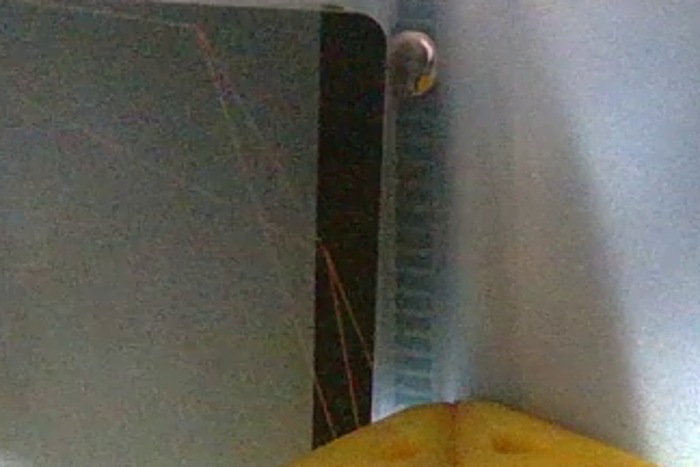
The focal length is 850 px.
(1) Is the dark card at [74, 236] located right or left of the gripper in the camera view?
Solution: left
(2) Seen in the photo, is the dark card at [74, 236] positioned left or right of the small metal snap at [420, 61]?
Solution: left
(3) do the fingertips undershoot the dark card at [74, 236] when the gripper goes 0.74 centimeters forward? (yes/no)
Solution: yes
